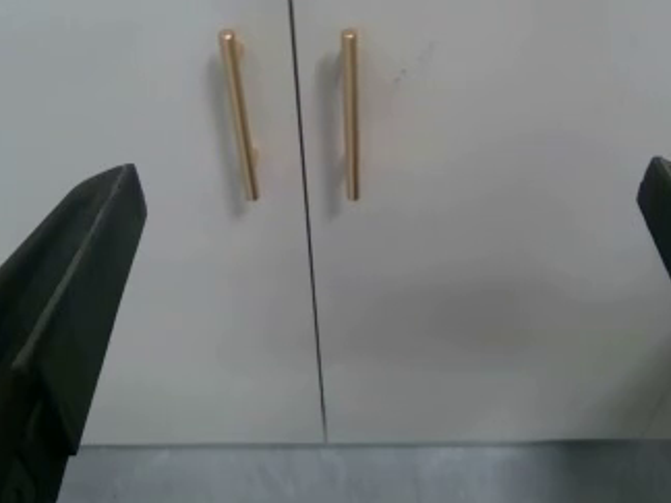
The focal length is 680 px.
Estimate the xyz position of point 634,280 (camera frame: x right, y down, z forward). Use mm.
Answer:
(287, 28, 645)

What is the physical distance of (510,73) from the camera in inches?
18.35

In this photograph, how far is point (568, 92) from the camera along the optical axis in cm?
47.9

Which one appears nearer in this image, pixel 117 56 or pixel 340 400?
pixel 117 56

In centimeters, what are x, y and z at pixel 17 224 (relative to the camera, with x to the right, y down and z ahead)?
(-27.4, -2.4, 58.1)

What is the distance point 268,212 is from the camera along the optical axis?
571 millimetres

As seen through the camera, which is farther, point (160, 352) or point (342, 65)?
point (160, 352)

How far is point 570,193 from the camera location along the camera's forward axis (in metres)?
0.56

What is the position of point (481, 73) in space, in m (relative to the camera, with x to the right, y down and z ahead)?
(0.102, -0.125, 0.466)

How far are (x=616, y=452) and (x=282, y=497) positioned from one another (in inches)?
19.30

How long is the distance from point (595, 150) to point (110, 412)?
2.062ft

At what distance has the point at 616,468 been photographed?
97.9 centimetres

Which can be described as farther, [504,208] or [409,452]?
[409,452]

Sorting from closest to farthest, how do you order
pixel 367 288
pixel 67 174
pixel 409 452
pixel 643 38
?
pixel 643 38, pixel 67 174, pixel 367 288, pixel 409 452

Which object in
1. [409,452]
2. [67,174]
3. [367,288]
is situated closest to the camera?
[67,174]

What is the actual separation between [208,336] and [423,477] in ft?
1.47

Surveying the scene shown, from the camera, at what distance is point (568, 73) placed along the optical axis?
18.37 inches

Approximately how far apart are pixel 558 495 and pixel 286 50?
776 mm

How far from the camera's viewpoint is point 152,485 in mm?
993

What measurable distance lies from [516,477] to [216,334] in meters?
0.53

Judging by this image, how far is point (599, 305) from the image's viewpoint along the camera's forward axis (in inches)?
26.50

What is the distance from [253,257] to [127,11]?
253 mm

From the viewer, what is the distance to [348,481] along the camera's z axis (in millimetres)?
988
